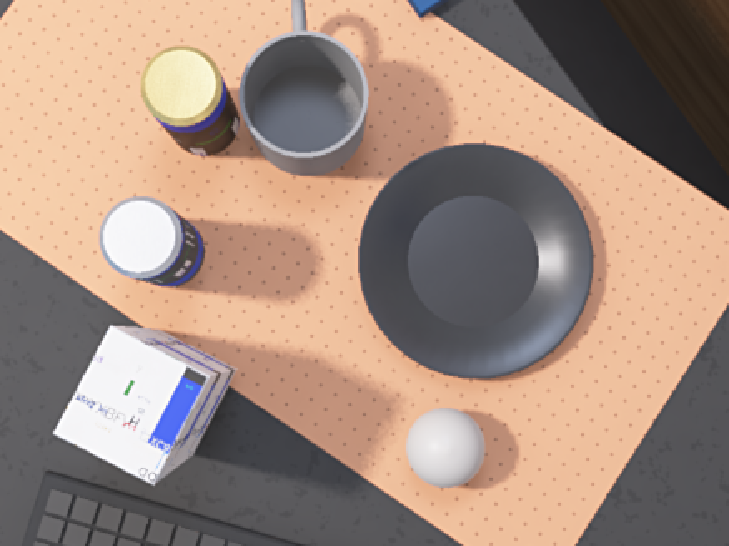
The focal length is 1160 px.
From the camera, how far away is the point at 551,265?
87.1 centimetres

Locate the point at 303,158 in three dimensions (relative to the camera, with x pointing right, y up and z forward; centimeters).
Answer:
(-4.1, 7.8, 79.3)

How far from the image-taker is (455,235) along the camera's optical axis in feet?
2.87

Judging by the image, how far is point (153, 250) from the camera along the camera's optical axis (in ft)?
2.43

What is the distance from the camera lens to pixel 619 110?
1705 millimetres

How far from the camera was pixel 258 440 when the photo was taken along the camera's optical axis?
0.87m

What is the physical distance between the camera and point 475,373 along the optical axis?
0.85m

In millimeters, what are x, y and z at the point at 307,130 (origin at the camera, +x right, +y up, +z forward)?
(-43, 108, 878)

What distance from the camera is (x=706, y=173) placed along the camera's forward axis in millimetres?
1702

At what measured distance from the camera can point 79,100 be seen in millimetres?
880

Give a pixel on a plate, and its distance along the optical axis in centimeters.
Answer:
(475, 260), 87.4 centimeters

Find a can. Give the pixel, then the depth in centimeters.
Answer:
(190,100), 74.6 centimeters
